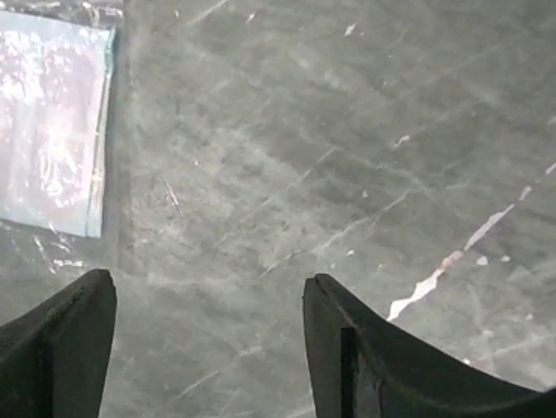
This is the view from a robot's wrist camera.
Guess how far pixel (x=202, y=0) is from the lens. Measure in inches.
9.1
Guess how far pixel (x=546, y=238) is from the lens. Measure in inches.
9.5
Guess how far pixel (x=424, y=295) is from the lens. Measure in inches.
9.8
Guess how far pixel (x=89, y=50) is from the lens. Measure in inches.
9.3
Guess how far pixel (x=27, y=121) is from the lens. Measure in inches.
9.7
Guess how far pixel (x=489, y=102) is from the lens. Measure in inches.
9.1
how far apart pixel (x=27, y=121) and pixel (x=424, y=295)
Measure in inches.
7.2
